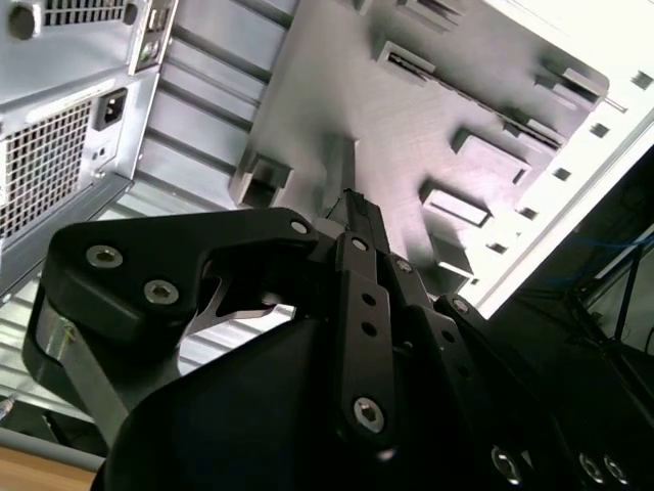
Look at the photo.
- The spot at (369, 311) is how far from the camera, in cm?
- 9.2 centimetres
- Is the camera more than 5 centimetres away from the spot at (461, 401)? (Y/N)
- Y
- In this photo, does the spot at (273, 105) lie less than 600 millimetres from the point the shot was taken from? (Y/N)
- Y
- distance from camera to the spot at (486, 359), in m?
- 0.108 metres
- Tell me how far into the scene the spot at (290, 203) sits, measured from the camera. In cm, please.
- 33.4 centimetres
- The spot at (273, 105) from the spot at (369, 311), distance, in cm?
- 23.8 centimetres
